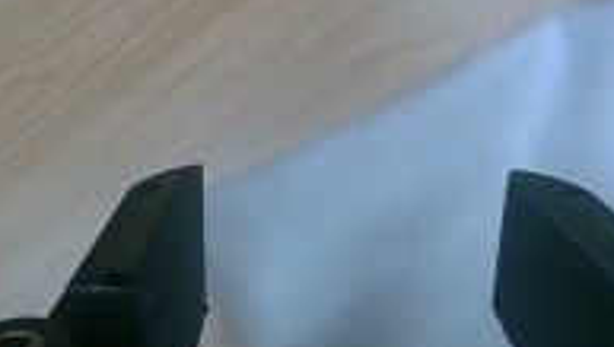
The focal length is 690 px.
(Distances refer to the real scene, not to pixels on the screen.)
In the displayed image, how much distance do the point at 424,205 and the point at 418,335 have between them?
0.100ft

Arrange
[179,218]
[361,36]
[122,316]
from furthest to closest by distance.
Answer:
[361,36]
[179,218]
[122,316]

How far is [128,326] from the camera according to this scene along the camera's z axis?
0.069 meters

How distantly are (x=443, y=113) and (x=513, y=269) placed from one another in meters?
0.085

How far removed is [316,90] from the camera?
0.183m

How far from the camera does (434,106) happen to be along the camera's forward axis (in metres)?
0.174

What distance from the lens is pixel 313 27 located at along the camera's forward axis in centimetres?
18.9

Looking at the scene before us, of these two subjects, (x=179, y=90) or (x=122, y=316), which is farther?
(x=179, y=90)

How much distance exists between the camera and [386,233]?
163 mm

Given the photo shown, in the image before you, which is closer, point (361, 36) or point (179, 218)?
point (179, 218)

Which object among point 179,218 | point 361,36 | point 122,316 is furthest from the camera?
point 361,36

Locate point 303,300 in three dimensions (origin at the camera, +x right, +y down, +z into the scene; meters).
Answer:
(-0.001, 0.030, 0.162)

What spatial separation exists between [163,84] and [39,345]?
0.434 feet

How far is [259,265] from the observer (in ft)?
0.547

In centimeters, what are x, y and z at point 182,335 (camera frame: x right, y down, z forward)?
(-1.6, 2.0, 8.6)

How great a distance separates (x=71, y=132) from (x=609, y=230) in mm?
148

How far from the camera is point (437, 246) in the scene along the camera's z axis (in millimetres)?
162

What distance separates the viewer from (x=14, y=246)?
18.0cm

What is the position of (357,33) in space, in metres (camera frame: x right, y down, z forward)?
(0.014, -0.038, 0.187)

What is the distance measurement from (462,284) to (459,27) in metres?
0.069

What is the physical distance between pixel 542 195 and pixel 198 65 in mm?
122

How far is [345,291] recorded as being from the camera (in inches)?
6.33

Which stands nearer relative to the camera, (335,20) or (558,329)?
(558,329)
